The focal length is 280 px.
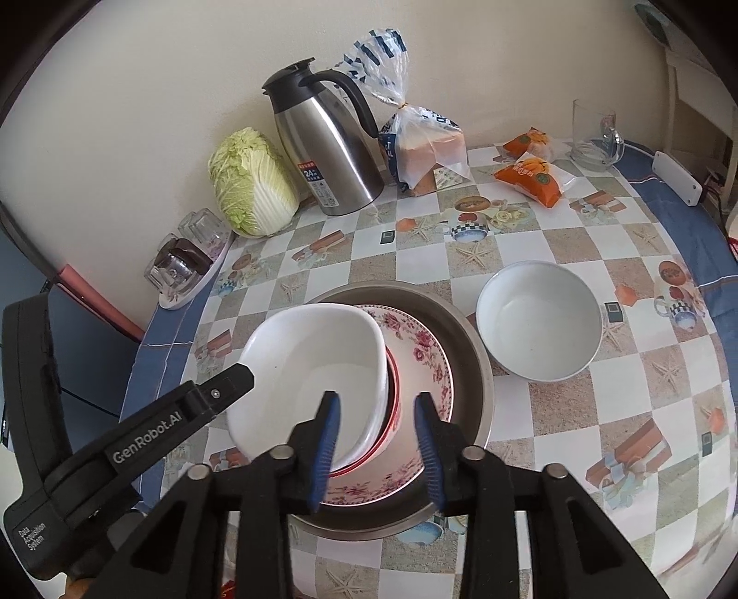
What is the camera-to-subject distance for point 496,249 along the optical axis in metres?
0.316

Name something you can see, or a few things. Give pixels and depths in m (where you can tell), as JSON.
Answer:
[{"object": "floral plate", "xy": [425, 350], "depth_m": 0.236}, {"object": "round white bowl", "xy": [540, 323], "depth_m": 0.236}, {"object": "white squarish bowl", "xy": [314, 350], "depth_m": 0.219}, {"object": "wide steel dish", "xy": [466, 332], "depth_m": 0.215}, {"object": "red-rimmed dish", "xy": [392, 369]}, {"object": "glass mug", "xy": [595, 138]}]

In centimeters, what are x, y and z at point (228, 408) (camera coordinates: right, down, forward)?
(-9.6, 5.5, 16.4)

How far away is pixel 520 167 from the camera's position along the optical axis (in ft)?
1.057

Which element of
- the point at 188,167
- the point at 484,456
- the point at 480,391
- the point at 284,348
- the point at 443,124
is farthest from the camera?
the point at 188,167

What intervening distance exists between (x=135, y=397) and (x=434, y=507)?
64.8cm

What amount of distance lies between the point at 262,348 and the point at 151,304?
1262mm

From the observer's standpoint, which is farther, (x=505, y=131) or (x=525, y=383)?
(x=505, y=131)

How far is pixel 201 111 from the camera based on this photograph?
382 millimetres

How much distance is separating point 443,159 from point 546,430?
367 millimetres

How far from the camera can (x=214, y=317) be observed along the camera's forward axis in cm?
45.5

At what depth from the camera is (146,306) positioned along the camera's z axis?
3.392 feet

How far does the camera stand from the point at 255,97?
14.93 inches

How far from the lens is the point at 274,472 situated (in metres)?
0.067

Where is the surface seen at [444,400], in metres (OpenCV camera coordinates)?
(0.053, 0.056, 0.201)

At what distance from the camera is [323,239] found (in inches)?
17.55

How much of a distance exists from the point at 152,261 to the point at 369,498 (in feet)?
2.391

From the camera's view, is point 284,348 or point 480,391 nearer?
point 480,391
